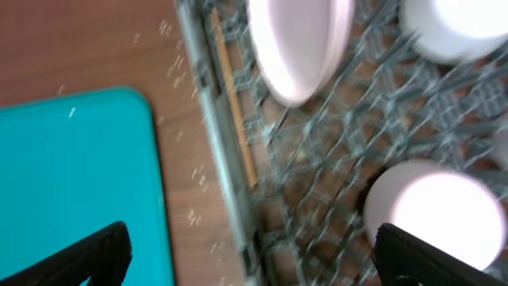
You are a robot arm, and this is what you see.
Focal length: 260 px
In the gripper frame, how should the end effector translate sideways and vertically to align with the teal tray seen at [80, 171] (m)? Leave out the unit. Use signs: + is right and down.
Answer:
[-0.254, 0.125]
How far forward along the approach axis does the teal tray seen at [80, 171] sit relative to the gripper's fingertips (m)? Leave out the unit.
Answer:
0.251
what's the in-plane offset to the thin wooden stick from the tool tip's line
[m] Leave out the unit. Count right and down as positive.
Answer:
[-0.050, -0.074]
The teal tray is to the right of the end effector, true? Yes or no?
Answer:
no
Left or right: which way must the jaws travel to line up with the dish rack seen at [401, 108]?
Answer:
right
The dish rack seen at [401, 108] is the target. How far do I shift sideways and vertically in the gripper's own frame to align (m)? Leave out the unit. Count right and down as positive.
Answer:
[0.184, 0.023]
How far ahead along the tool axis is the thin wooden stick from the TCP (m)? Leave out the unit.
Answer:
0.309
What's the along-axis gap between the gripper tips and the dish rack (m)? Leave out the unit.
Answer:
0.237
